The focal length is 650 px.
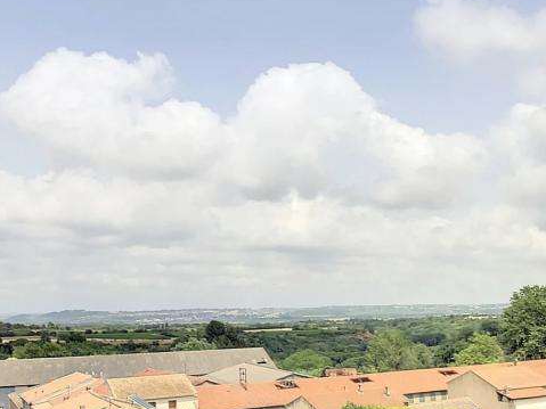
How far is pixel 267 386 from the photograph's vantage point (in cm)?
3247

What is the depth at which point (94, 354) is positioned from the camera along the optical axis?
57.1 m

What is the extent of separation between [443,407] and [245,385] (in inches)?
422

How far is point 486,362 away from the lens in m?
44.0

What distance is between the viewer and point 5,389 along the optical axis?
44.2 meters

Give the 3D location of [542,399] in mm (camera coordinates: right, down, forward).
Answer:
(12880, 9292, 28690)

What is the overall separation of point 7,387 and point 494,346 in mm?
34493

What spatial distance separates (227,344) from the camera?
6703 centimetres

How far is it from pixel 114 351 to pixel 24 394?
29.2 meters

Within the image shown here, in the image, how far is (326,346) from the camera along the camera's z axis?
253 feet

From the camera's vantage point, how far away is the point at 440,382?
32.5 m

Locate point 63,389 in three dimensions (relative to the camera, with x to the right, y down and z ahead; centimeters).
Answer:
(-997, 901, 3214)

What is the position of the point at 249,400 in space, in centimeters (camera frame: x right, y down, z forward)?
(-110, 930, 3018)

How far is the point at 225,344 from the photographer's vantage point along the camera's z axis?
6706 cm

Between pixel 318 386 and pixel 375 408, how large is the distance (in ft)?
16.1

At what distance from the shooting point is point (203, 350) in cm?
5472

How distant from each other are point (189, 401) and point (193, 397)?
356 millimetres
